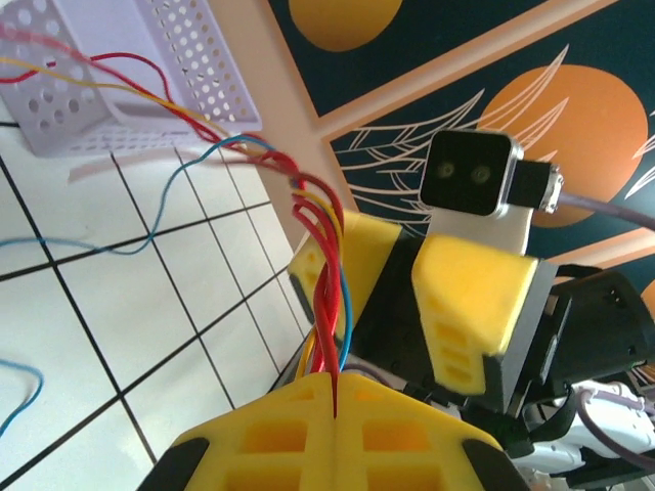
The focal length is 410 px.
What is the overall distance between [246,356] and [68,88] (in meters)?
0.289

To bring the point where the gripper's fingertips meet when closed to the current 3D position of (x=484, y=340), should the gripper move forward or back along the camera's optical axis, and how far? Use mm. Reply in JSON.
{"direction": "forward", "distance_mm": 23}

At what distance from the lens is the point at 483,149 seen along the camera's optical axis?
0.621 ft

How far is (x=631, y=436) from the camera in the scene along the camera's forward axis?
358mm

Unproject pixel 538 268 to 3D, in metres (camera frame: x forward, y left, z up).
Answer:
(0.126, -0.067, -0.006)

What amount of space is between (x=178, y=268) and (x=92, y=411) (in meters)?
0.151

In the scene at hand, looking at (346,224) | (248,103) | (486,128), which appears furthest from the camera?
(486,128)

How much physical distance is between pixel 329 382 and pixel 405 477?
28 mm

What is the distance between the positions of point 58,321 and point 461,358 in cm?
25.0

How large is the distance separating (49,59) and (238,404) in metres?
0.315

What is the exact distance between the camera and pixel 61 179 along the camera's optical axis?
29.7cm

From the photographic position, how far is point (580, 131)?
57.6cm

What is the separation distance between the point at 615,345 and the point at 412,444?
0.191 meters

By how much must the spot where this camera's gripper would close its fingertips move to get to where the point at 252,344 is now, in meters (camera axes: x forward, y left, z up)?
(0.354, 0.082, -0.072)

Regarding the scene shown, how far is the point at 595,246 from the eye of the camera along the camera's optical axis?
2.012 ft

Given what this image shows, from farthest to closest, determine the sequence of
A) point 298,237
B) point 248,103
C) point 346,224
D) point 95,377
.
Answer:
point 298,237 > point 248,103 > point 95,377 > point 346,224

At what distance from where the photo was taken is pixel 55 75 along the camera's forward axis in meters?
0.253

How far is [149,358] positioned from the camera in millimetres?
312

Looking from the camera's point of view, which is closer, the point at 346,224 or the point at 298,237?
the point at 346,224

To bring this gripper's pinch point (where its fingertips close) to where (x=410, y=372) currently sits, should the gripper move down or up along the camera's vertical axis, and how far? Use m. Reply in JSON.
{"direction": "down", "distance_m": 0.020}

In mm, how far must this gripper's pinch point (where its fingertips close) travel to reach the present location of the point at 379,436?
23

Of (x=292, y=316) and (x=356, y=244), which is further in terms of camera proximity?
(x=292, y=316)

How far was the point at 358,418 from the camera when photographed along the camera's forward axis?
7.1cm

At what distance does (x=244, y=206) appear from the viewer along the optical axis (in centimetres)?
55.0

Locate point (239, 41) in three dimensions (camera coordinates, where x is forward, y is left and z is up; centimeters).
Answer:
(65.8, 14.0, 33.8)

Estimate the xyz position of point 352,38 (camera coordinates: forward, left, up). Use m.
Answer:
(0.622, -0.042, 0.324)
